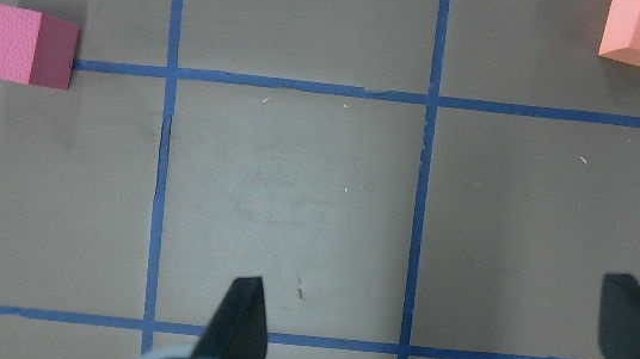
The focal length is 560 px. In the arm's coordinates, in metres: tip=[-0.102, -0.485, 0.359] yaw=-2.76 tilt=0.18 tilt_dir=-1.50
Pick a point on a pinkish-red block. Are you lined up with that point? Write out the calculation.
Pinkish-red block: pixel (38, 41)
Where the gripper would land: (392, 180)
Gap right in the picture: about -0.286 m
Gap up in the picture: about 0.123 m
Picture right, in the arm's axes = (cos(yaw), sin(yaw)) = (cos(-2.76), sin(-2.76)) = (-0.928, -0.372)
Picture up, in the arm's axes = (-sin(yaw), cos(yaw)) = (0.372, -0.928)
Move = gap right * picture right + gap up * picture up = -0.286 * (-0.928, -0.372) + 0.123 * (0.372, -0.928) = (0.311, -0.008) m
Target = tip + move = (-0.102, -0.485) + (0.311, -0.008) = (0.209, -0.493) m
Length of the move = sqrt(0.311^2 + (-0.008)^2) = 0.311 m
Lined up (within 0.02 m)? 0.311 >= 0.02, so no
